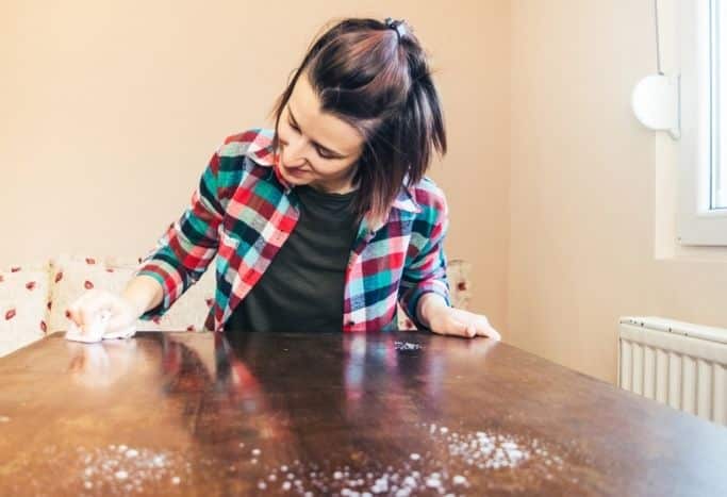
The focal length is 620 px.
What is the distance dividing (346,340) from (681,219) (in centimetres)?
88

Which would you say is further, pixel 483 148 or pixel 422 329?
pixel 483 148

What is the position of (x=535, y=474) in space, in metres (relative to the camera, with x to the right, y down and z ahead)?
(0.10, 0.13, 0.36)

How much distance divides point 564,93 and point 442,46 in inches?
21.3

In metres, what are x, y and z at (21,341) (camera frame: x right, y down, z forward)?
(-0.97, 0.26, 1.75)

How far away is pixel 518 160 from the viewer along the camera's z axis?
82.9 inches

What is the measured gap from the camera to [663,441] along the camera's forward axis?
1.41ft

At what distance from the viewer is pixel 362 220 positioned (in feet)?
3.36

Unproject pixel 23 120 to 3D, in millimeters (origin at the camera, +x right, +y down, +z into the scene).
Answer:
(-1045, -393, 1898)

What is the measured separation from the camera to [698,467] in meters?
0.38

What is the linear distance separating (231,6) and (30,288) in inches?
41.8

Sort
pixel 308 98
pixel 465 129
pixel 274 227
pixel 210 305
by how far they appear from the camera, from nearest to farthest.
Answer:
pixel 308 98 < pixel 274 227 < pixel 210 305 < pixel 465 129

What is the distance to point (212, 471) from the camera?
34 centimetres

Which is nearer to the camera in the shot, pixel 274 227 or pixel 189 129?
pixel 274 227

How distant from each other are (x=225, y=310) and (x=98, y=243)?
1071mm

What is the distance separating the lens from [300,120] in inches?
33.5

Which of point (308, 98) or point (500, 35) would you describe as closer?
point (308, 98)

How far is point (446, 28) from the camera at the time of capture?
216 cm

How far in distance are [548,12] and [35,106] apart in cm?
161

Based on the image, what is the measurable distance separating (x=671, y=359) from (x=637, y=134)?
0.54 meters

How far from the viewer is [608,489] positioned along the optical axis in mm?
339

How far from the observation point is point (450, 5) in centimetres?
216

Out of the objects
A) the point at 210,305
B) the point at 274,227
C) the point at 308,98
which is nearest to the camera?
the point at 308,98
